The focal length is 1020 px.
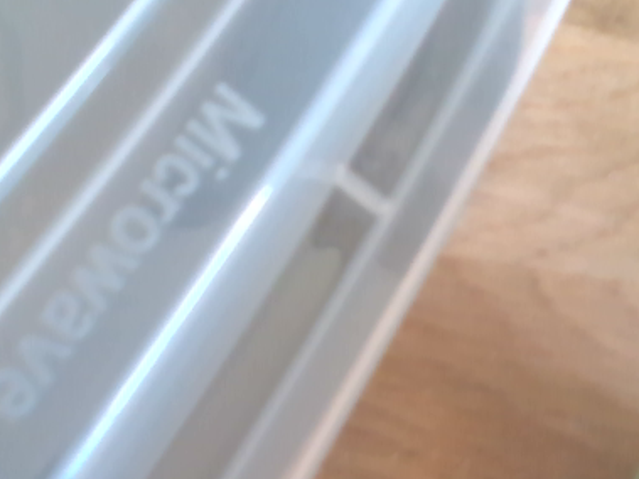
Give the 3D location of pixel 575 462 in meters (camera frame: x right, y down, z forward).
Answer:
(0.044, 0.038, 0.174)

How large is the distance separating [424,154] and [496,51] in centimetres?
1.6

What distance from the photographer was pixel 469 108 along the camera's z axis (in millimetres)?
117

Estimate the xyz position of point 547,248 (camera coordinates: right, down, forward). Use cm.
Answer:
(4.0, 0.2, 18.2)

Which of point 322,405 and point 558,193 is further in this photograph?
point 558,193

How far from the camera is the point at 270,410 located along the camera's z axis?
98 mm

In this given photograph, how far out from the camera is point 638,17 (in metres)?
0.21

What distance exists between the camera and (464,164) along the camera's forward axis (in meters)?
0.12

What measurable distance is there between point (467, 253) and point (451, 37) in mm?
62

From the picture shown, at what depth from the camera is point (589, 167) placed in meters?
0.19

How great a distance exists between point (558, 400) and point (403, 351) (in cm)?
3.1

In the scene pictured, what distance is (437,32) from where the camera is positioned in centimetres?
11.8

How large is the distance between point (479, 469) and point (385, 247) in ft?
0.23

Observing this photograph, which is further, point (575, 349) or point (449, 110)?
point (575, 349)

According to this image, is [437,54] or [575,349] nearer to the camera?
[437,54]

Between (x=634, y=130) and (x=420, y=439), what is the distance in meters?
0.08

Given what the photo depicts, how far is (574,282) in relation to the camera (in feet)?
0.60

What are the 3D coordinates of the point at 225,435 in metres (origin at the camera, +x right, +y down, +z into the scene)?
(-0.009, 0.019, 0.096)

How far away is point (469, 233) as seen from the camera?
0.576 feet

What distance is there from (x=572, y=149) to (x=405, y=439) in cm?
6.6

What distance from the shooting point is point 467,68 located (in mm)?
118
